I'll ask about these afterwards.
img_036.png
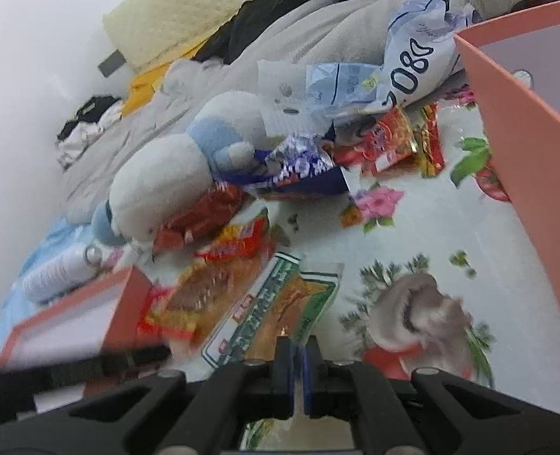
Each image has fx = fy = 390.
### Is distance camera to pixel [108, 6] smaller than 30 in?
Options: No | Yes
No

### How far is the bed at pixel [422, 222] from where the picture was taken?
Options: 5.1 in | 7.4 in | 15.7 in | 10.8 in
10.8 in

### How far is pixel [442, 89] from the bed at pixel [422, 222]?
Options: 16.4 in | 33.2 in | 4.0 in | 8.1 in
8.1 in

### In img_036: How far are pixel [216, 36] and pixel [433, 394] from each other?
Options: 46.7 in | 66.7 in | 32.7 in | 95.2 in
46.7 in

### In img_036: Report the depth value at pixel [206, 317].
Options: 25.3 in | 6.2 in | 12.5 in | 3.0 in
12.5 in

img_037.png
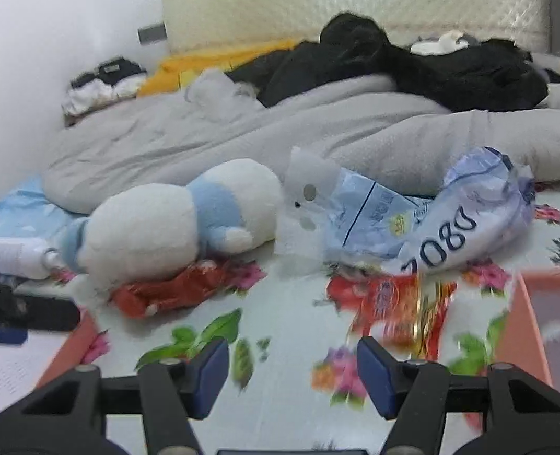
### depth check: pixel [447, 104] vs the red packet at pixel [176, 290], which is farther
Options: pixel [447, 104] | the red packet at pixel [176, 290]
pixel [447, 104]

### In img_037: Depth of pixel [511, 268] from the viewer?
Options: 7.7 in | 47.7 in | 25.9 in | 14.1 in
14.1 in

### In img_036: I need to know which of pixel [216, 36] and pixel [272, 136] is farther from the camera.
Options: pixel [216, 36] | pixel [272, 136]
pixel [216, 36]

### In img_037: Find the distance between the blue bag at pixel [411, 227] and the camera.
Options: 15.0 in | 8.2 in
15.0 in

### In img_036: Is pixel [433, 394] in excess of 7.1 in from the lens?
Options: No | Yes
No

